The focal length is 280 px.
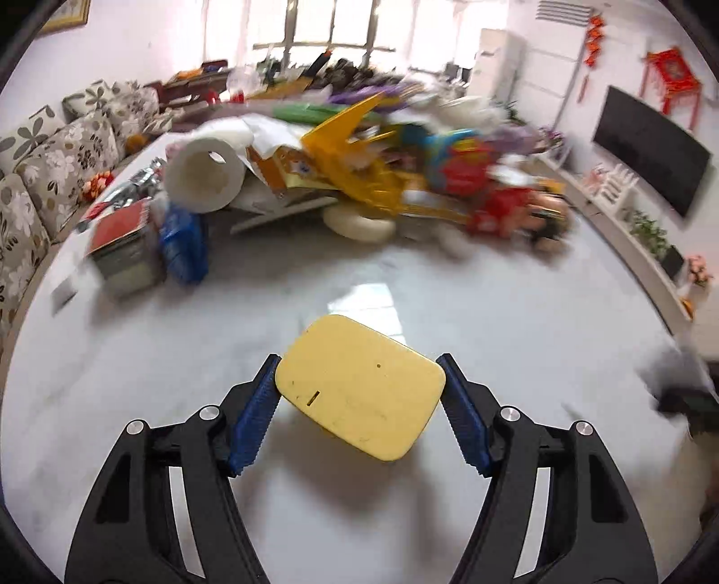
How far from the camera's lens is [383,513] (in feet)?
0.34

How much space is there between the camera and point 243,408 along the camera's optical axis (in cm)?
7.3

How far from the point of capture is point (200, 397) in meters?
0.13

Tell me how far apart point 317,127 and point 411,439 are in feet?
0.59

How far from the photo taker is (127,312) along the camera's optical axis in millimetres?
150

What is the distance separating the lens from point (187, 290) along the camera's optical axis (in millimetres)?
167

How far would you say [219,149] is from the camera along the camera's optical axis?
139mm

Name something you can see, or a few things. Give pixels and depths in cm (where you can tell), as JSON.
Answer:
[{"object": "yellow sponge-like block", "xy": [360, 387], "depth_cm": 8.9}, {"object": "white marble table", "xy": [494, 315], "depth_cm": 19.8}, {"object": "floral sofa", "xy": [50, 180]}, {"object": "TV", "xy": [652, 153]}]

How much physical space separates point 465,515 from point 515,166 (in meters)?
0.33

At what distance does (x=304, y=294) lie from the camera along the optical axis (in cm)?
17.9

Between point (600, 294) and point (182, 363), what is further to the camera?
point (600, 294)

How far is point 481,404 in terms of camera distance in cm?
7.6

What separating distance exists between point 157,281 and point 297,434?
14.8cm

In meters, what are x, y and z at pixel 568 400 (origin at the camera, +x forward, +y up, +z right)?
(0.152, -0.080, 0.154)

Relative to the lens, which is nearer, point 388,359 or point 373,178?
point 388,359

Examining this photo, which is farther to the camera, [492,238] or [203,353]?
[492,238]

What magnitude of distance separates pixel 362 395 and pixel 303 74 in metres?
0.70

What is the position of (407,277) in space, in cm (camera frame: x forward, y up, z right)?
(20.4, 1.2, 3.4)
